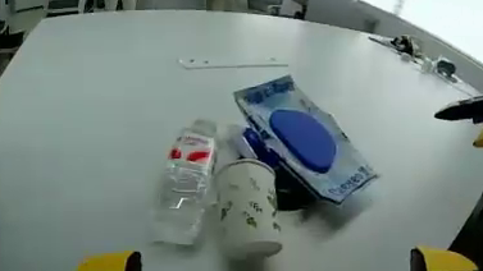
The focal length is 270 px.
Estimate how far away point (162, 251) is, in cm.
22.9
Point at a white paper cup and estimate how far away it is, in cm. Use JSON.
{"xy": [249, 228], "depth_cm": 22.0}
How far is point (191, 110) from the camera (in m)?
0.433
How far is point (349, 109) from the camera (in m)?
0.591
